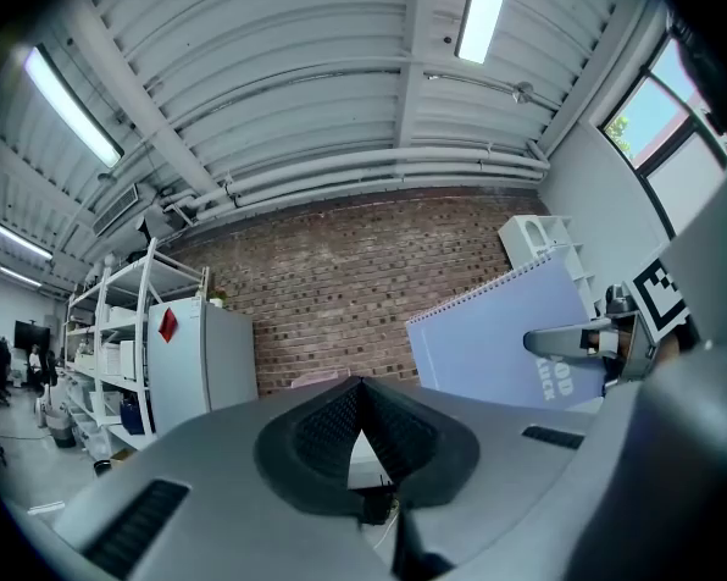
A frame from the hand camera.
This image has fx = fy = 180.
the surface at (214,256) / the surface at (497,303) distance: 2.2 m
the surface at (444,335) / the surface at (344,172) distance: 1.5 m
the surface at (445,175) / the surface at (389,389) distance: 2.0 m
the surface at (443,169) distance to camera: 1.4 m
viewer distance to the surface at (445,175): 1.5 m
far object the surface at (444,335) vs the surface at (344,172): The surface at (344,172)
